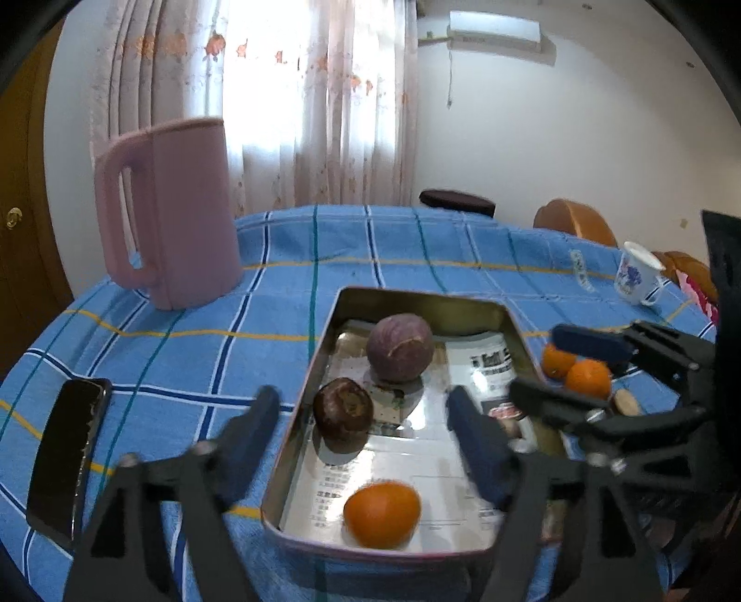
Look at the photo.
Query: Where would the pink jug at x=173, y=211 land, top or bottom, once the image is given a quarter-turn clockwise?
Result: top
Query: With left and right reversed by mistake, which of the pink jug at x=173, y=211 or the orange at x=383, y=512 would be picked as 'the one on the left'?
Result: the orange
